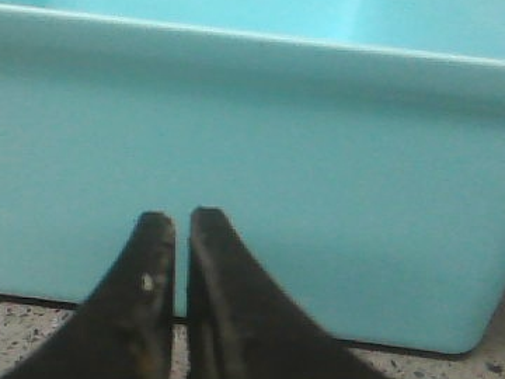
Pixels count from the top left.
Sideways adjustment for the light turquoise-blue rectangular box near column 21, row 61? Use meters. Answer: left by 0.040
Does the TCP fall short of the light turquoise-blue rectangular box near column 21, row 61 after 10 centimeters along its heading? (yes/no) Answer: no
